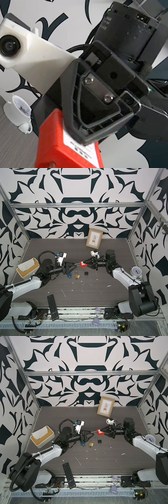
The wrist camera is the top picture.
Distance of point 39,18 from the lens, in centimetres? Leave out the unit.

67.3

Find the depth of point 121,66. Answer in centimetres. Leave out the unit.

20.7

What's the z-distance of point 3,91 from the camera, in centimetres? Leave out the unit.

70.6

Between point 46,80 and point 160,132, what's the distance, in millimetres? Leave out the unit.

154

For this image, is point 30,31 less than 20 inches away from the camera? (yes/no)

Yes.

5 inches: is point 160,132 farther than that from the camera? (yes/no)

Yes.

